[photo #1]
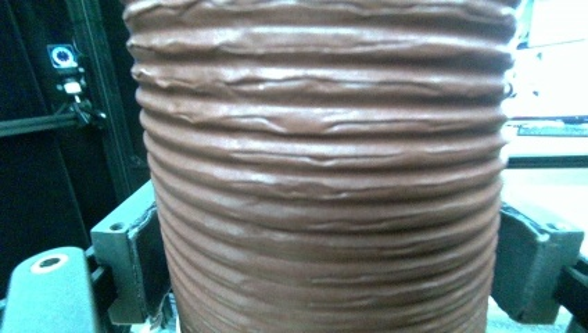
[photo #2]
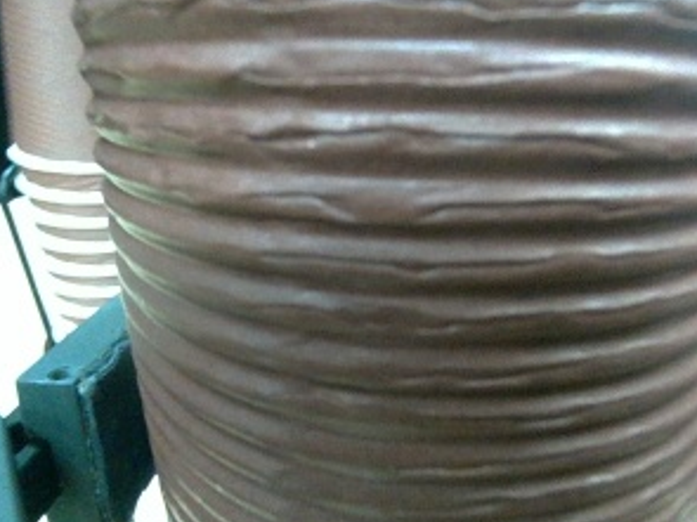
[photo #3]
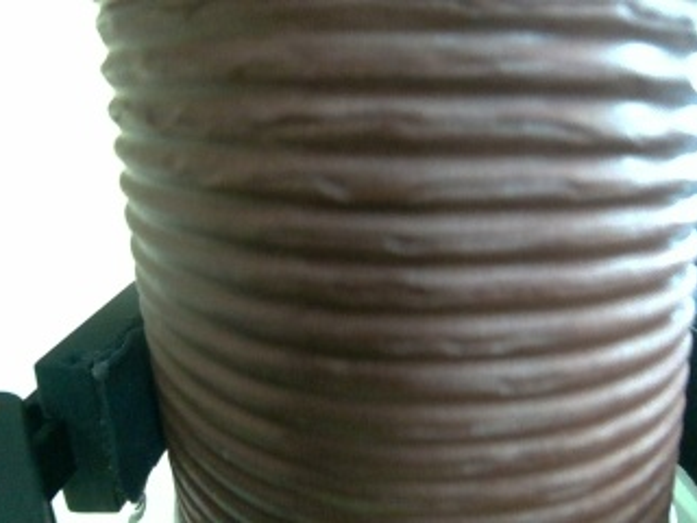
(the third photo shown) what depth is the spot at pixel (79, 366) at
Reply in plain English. Seen from the camera, the spot at pixel (79, 366) lies at a depth of 0.062 meters.
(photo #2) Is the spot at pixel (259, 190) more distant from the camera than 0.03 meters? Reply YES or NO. YES.
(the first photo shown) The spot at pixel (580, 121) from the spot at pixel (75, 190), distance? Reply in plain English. The distance separating the spot at pixel (580, 121) and the spot at pixel (75, 190) is roughly 2.196 meters.
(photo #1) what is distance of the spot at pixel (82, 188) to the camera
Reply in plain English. From where the picture was taken, the spot at pixel (82, 188) is about 1.105 meters away.
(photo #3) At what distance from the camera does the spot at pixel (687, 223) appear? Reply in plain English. The range from the camera to the spot at pixel (687, 223) is 0.055 meters.
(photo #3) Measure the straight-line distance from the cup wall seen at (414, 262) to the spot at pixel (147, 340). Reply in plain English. A straight line from the cup wall seen at (414, 262) to the spot at pixel (147, 340) would be 0.044 meters long.
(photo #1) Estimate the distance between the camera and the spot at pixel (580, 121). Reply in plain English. From the lens, the spot at pixel (580, 121) is about 1.419 meters away.
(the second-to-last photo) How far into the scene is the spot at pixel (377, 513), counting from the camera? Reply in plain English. Along the camera's viewing axis, the spot at pixel (377, 513) is 0.052 meters out.
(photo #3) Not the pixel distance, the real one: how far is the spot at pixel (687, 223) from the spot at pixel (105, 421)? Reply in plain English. Going straight from the spot at pixel (687, 223) to the spot at pixel (105, 421) covers 0.077 meters.
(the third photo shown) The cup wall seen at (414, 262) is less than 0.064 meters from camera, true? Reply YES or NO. YES.
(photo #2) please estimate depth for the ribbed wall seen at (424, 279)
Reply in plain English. From where the picture was taken, the ribbed wall seen at (424, 279) is about 0.046 meters away.
